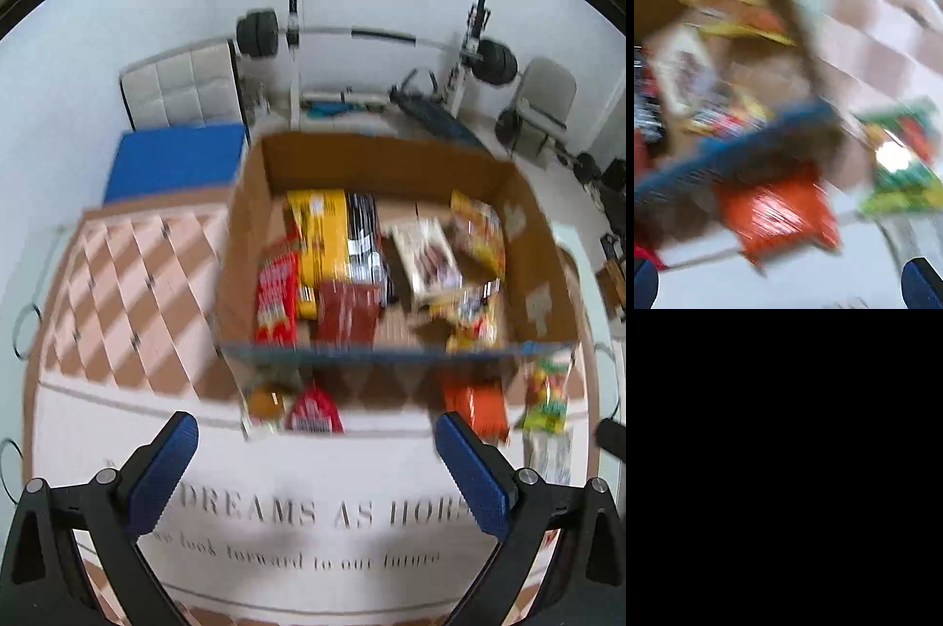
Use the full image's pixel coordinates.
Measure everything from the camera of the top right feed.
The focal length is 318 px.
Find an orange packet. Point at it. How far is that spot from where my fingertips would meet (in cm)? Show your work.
Where the fingertips would meet: at (780, 259), depth ≈ 12.9 cm
Orange packet: at (781, 216), depth ≈ 27.1 cm
Ahead = object depth − fingertip depth = 27.1 − 12.9 = 14.2 cm
Right of the fingertips ≈ 0.2 cm
Down from the fingertips ≈ 0.2 cm
Distance = √(ahead² + right² + down²) = √(14.2² + 0.2² + 0.2²) = 14.2 cm
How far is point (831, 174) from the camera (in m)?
0.288
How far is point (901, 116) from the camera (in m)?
0.273
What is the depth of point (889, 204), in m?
0.258
